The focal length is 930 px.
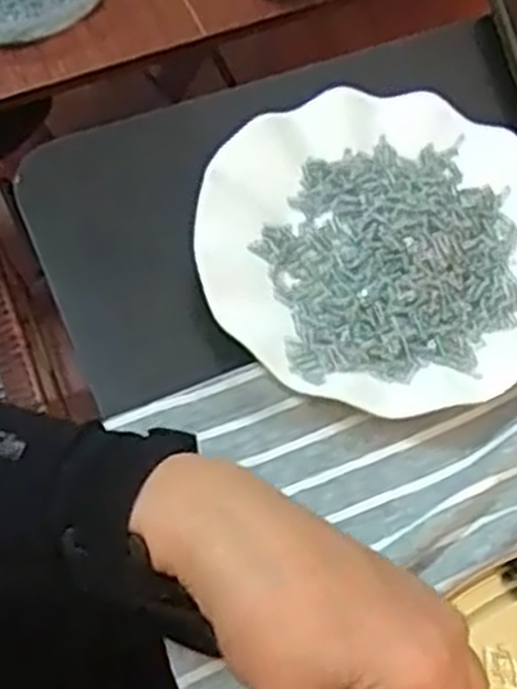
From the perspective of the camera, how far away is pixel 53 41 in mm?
823

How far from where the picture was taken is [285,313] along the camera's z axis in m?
0.451

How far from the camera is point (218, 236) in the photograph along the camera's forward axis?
0.463 metres

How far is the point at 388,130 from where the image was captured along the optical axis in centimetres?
50.1

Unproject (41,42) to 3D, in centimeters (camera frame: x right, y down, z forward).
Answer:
(-18.6, -25.8, 81.9)

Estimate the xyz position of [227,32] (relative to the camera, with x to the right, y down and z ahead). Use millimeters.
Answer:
(-27, -281, 861)

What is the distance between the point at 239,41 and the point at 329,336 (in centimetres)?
51.6

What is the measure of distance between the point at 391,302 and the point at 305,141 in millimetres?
107

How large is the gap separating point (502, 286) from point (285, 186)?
0.400 ft

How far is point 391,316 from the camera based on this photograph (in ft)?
1.443

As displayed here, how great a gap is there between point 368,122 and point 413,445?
0.585 feet

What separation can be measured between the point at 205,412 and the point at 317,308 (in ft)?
0.244

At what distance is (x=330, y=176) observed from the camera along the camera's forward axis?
49.1cm

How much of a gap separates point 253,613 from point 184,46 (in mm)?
659

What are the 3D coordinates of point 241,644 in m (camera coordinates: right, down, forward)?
(-0.005, 0.101, 0.306)

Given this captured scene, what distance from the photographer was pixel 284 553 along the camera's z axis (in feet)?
0.998

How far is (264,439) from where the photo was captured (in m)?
0.429

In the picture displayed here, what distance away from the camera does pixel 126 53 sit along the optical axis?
84.6cm
